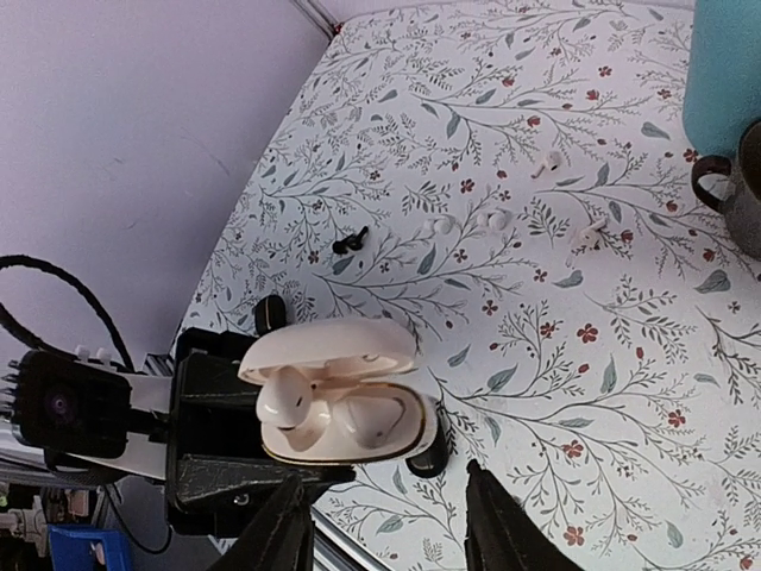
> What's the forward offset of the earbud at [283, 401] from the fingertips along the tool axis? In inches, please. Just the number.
0.7
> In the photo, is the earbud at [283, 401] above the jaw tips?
yes
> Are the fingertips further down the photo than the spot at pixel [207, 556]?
no
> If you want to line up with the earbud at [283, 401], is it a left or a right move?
left
